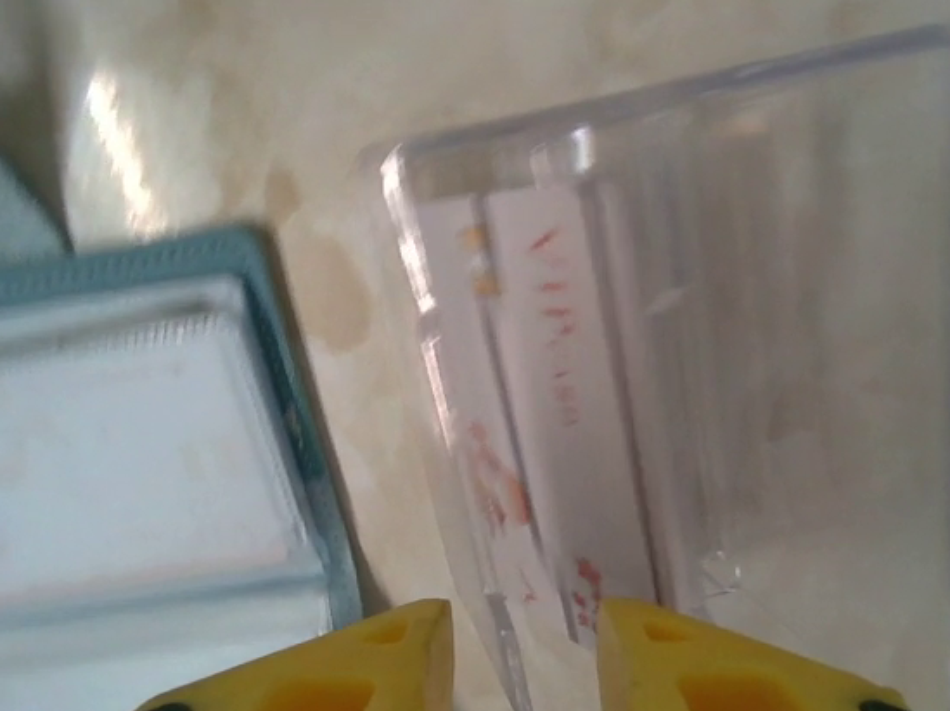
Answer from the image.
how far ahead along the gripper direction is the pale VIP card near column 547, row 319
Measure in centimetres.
1.9 cm
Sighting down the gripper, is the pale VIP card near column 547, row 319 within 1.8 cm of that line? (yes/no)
no
